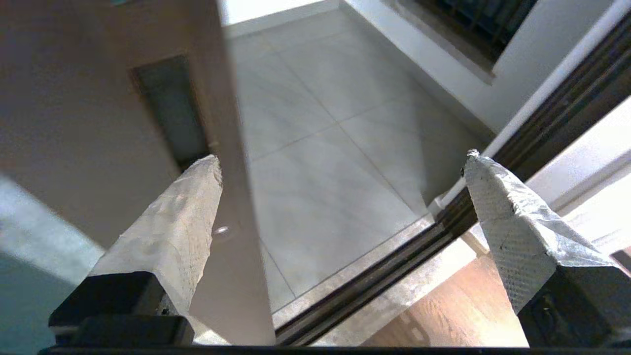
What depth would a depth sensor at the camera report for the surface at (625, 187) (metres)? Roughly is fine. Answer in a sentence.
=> The distance between the lens and the surface at (625, 187) is 0.7 meters.
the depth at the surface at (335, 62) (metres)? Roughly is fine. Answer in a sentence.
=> In this image, the depth of the surface at (335, 62) is roughly 1.8 meters.
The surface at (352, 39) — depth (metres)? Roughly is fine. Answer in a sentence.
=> The distance from the camera to the surface at (352, 39) comes out to 1.9 meters.
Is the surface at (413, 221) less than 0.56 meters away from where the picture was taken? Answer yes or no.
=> no
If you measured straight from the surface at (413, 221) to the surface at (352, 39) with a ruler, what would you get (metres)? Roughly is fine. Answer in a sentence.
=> The 3D distance between the surface at (413, 221) and the surface at (352, 39) comes to 1.2 meters.
